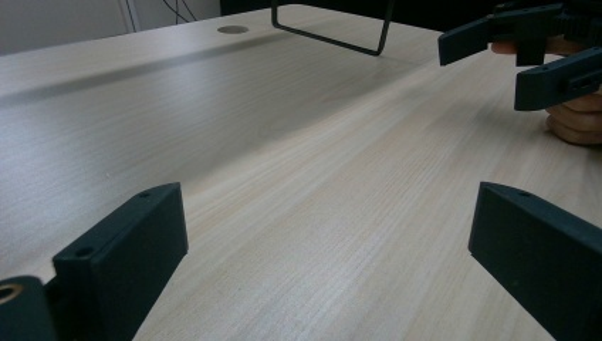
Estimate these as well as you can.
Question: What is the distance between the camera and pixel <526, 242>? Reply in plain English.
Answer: Pixel <526, 242> has a depth from the camera of 7.6 cm.

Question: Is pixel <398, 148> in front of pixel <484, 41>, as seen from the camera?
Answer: Yes

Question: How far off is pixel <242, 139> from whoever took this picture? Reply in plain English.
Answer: The distance from the camera to pixel <242, 139> is 26.1 cm.

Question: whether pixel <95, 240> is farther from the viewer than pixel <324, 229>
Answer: No

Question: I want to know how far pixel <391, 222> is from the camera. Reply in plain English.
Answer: In camera coordinates, pixel <391, 222> has a depth of 19.6 cm.

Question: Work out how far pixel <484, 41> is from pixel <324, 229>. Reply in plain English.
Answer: The direct distance between pixel <484, 41> and pixel <324, 229> works out to 27.4 cm.

